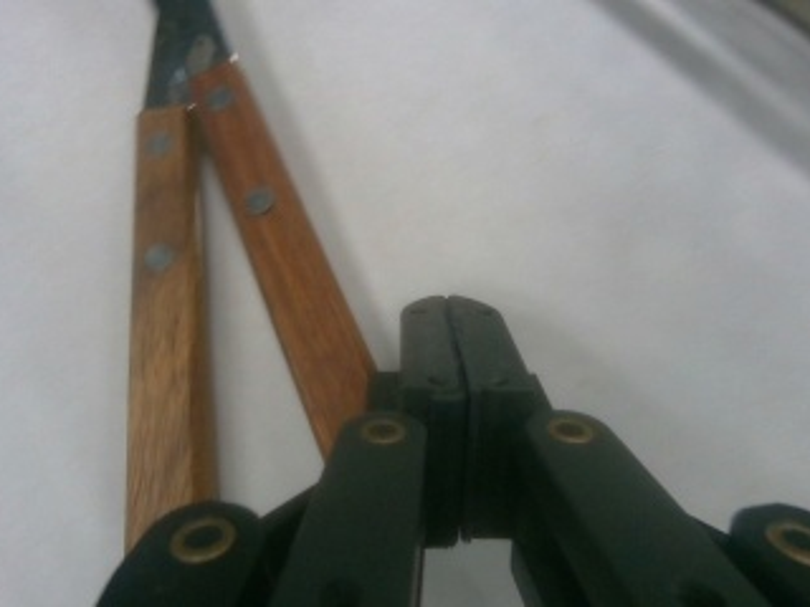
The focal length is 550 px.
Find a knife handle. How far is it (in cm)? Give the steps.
Position in the image: (327, 357)
Opposite edges: (254, 267), (318, 243)
Span in pixels = sqrt((318 - 254)^2 + (267 - 243)^2) = 68 px
Real span ≈ 1.2 cm
Depth = focal length * real span / span in pixels = 550 * 1.2 / 68 = 9.7 cm
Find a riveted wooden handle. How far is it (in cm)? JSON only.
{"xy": [170, 433], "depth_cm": 9.2}
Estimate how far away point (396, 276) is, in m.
0.120
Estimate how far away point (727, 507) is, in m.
0.100
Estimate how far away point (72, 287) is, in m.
0.129
